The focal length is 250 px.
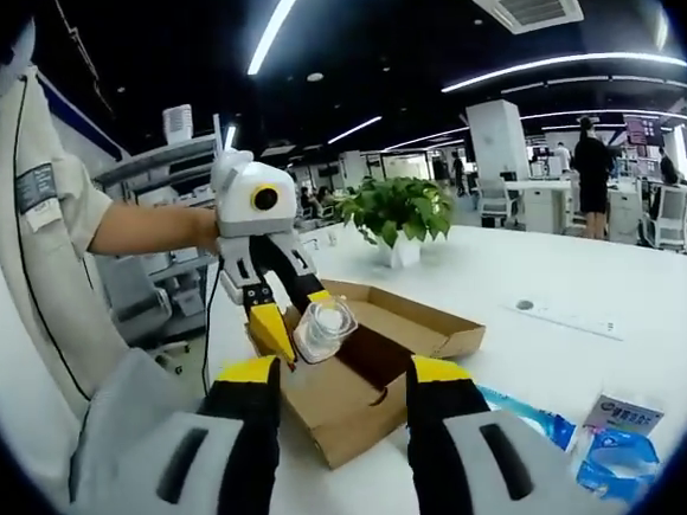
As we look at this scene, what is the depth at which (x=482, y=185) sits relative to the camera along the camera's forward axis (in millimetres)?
2928

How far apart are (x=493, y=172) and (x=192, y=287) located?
571.4 centimetres

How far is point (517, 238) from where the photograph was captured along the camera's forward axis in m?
0.806

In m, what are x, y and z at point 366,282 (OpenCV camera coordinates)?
(0.069, 0.075, 0.747)

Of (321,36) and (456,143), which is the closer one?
(321,36)

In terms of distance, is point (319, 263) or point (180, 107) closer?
point (319, 263)

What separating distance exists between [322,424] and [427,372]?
6.18 inches

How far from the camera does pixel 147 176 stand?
2727 millimetres

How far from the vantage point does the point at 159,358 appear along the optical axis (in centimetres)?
167.9

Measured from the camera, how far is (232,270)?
0.644 ft

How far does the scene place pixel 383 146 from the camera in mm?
5724

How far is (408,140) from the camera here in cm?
545.4

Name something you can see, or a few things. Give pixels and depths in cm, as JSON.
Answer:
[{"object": "open box", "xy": [370, 368], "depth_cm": 36.6}, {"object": "potted plant", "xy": [403, 213], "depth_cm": 71.3}]

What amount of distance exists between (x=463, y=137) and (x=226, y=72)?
5.256 meters

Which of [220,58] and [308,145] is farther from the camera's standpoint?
[308,145]

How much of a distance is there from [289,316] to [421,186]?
53.4 centimetres

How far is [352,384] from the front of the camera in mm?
353

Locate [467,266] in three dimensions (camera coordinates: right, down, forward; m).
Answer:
(0.371, 0.030, 0.684)
